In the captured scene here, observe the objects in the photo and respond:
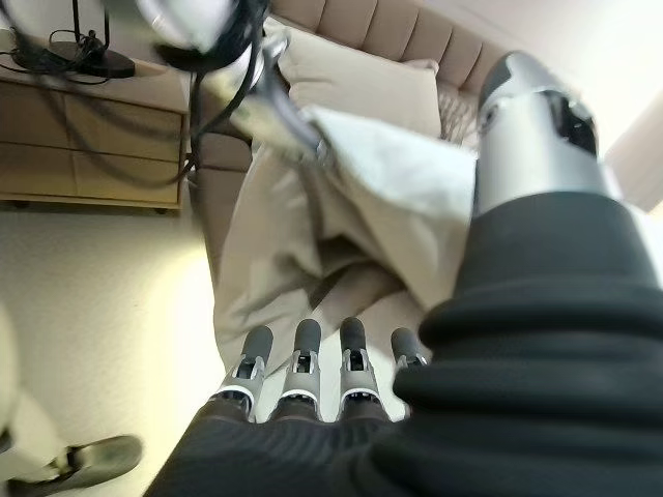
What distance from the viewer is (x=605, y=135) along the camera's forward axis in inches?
91.63

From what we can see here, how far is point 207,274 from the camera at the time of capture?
92.3 cm

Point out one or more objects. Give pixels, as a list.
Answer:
- wooden nightstand (93, 140)

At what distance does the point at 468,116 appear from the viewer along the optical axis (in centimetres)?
126.1

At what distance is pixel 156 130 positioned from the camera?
902mm

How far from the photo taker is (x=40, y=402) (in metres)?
0.603
